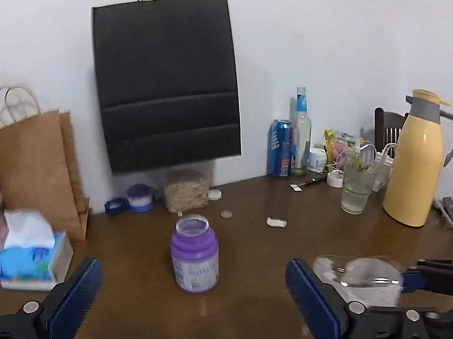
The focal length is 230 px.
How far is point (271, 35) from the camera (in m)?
0.500
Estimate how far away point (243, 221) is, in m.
0.466
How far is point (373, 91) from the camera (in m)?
0.717
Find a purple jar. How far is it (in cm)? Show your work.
Location: (194, 255)
Endpoints: (171, 256), (218, 251)
Span in the image = √((218 - 171)² + (256 - 251)²) = 47 px
True span ≈ 6.1 cm
Depth = focal length × true span / span in the image = 230 × 6.1 / 47 = 29.9 cm
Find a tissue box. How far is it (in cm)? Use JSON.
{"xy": [30, 259], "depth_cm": 29.0}
